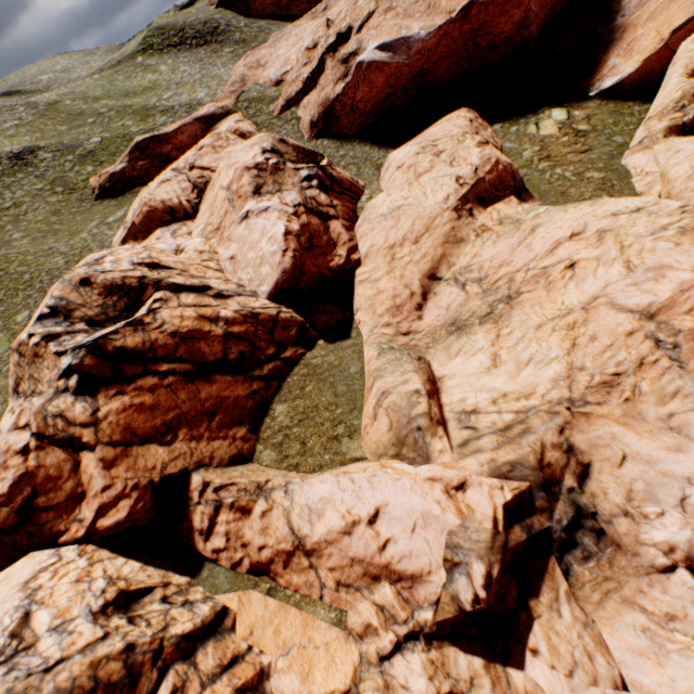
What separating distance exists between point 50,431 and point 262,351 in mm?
9544

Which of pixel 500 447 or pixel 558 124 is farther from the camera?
pixel 558 124

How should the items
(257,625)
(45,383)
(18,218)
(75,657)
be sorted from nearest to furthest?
(75,657) → (257,625) → (45,383) → (18,218)

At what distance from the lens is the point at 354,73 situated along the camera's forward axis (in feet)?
103

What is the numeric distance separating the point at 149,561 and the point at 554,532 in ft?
52.0

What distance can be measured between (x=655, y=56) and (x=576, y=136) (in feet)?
28.8

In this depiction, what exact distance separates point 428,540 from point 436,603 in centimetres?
189

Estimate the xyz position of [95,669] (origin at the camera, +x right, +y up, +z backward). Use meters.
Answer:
(-7.24, -9.30, -10.01)

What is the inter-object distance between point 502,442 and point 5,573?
63.1 feet

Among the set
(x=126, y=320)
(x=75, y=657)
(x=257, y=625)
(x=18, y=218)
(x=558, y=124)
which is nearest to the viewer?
(x=75, y=657)

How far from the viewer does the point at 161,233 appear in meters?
27.1

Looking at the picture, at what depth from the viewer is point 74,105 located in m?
47.2

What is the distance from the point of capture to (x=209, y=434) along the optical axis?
1648 cm

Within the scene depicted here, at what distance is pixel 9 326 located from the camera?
24.4 m

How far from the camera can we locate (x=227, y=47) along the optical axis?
53.4m

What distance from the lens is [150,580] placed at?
1334 cm

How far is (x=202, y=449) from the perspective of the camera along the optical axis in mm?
16016

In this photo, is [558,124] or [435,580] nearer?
[435,580]

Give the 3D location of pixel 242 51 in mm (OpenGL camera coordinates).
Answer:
(-15775, 44547, -52312)

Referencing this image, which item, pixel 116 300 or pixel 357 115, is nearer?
pixel 116 300

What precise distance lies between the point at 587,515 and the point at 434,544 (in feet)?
18.3

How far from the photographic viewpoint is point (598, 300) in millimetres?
14344

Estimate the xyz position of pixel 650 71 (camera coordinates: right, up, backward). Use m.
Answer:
(25.48, 23.20, -29.17)
